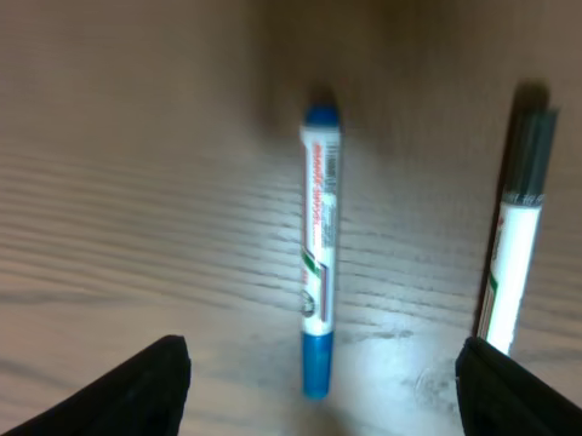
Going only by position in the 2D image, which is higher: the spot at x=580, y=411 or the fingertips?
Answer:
the fingertips
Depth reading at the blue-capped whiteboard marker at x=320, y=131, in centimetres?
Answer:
roughly 14.9 centimetres
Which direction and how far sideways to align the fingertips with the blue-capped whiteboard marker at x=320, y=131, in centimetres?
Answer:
0.1 centimetres right
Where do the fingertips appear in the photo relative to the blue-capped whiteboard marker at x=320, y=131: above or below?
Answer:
below
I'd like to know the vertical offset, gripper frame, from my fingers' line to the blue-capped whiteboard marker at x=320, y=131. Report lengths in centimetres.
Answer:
3.6 centimetres up
